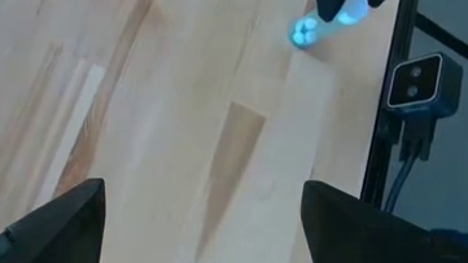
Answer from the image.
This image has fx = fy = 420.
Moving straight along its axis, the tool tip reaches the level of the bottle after 0.241 m.
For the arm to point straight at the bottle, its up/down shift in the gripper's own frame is 0.017 m up.
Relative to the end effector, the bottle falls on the right.
